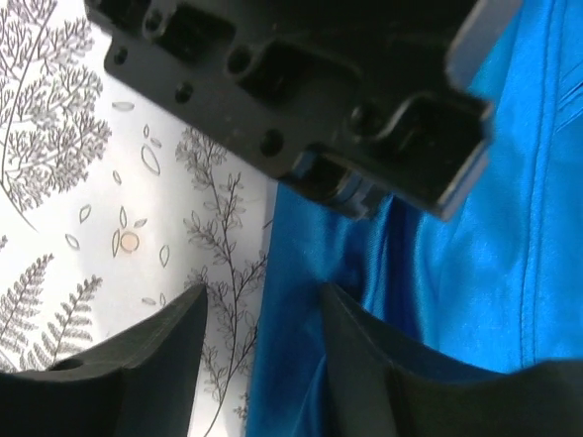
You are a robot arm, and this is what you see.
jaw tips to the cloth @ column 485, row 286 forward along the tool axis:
0.006 metres
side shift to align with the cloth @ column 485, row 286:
right: 0.090 metres
